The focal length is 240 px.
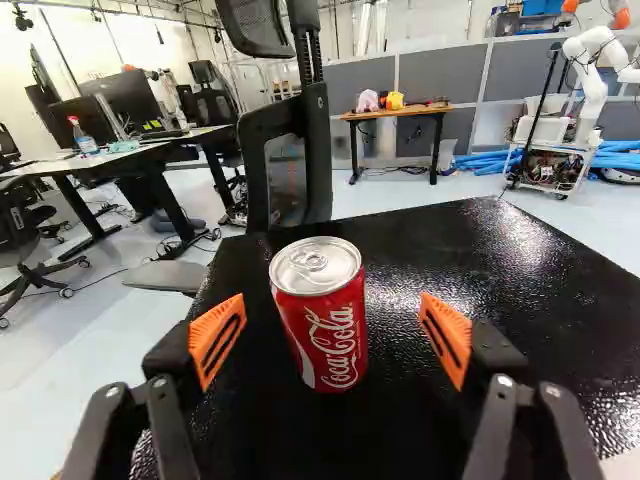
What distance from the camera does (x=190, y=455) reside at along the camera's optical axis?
0.082 meters

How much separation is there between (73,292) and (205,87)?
1936 mm

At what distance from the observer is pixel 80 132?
1.524 m

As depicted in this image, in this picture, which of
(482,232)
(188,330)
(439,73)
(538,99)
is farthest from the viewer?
(439,73)

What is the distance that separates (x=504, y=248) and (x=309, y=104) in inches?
17.51

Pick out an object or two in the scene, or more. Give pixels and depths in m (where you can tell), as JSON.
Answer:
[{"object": "red drink can", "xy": [326, 330]}, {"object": "black fridge", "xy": [459, 259], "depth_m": 0.293}]

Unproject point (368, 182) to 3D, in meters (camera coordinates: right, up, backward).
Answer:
(0.455, 0.791, -2.790)

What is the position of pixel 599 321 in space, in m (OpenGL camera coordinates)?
(0.235, -0.062, -0.201)

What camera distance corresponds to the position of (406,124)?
8.928ft

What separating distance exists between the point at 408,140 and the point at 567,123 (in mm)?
1406

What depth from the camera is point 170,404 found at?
3.90 inches

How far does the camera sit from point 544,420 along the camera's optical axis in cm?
9.7

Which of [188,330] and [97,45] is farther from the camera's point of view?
[97,45]

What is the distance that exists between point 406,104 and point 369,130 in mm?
487

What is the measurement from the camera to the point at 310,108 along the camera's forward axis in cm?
50.0

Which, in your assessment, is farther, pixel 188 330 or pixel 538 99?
pixel 538 99

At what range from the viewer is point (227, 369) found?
22.0 cm

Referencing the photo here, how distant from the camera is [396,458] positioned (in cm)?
15.0
